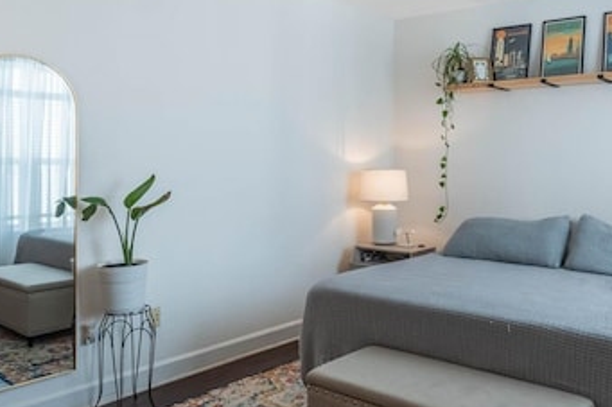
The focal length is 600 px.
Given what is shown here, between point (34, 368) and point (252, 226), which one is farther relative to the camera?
point (252, 226)

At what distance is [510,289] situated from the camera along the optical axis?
2.91 metres

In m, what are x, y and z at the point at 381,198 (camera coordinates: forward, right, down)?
(4.57, 0.59, -0.05)

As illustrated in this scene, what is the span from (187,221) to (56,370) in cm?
102

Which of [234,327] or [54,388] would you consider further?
[234,327]

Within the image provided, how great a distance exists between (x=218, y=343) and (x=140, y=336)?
55 centimetres

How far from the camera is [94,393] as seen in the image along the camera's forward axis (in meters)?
3.47

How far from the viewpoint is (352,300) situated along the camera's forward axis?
2.96m

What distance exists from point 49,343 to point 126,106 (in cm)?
128

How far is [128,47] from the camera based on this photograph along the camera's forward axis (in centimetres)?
345

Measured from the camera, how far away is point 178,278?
376cm

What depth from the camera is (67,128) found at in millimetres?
3251

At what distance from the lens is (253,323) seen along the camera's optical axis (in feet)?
13.8

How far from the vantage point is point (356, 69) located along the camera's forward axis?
189 inches

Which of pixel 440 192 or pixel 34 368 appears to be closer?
pixel 34 368

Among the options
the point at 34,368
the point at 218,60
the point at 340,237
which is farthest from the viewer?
the point at 340,237

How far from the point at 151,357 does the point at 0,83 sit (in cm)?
166

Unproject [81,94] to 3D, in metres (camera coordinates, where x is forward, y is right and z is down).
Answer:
(3.29, -1.15, -0.58)

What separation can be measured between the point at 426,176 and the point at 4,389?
10.5 ft

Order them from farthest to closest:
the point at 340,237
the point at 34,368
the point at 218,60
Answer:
the point at 340,237
the point at 218,60
the point at 34,368

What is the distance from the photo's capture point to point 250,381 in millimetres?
3692

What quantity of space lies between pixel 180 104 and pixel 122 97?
1.16ft

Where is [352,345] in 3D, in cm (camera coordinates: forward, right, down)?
(294, 24, 68)
